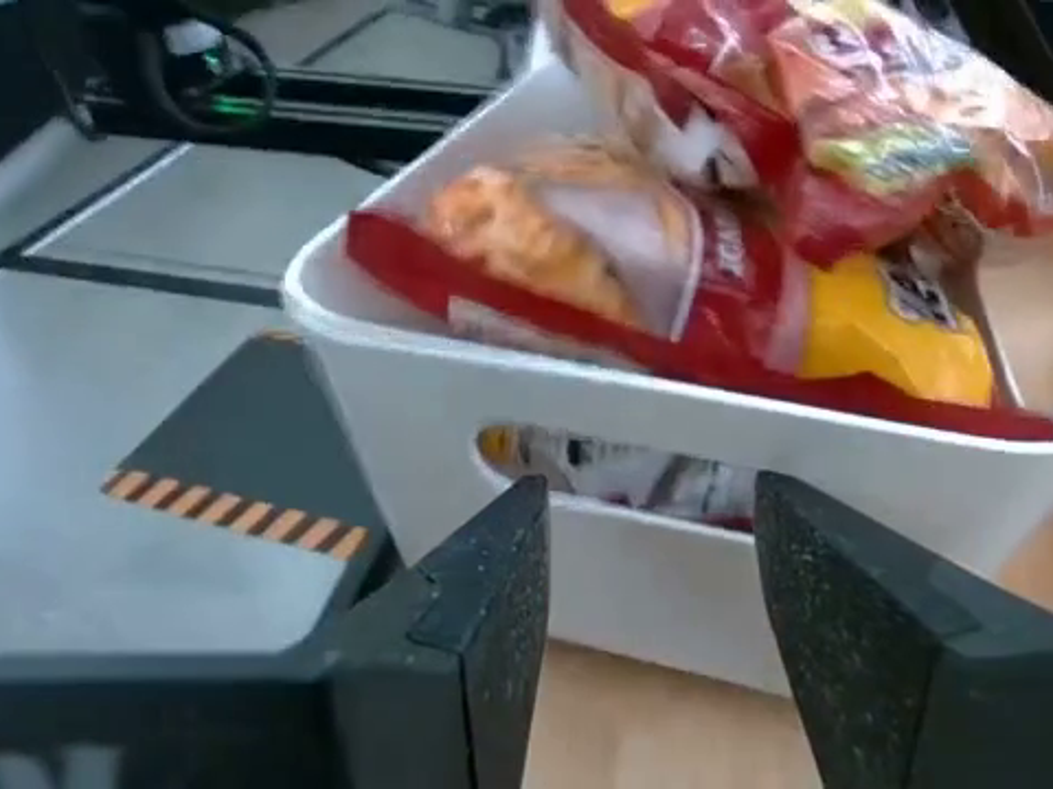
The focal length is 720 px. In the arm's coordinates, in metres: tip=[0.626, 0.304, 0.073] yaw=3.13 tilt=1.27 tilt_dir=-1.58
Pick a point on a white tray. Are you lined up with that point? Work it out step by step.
White tray: at (762, 428)
Where the gripper would land if lowered straight down: (630, 730)
Offset right in the image ≈ 0.016 m
Offset up in the image ≈ 0.006 m
Image right, in the arm's axes = (cos(yaw), sin(yaw)) = (cos(3.13), sin(3.13)) = (-1.000, 0.012)
Image up, in the arm's axes = (-sin(yaw), cos(yaw)) = (-0.012, -1.000)
Move = offset right × image right + offset up × image up = 0.016 × (-1.000, 0.012) + 0.006 × (-0.012, -1.000) = (-0.016, -0.006) m
Goal = tip + move = (0.626, 0.304) + (-0.016, -0.006) = (0.610, 0.298) m
Distance to move = √((-0.016)² + (-0.006)²) = 0.017 m
Lined up (within 0.02 m)? 0.017 < 0.02, so yes
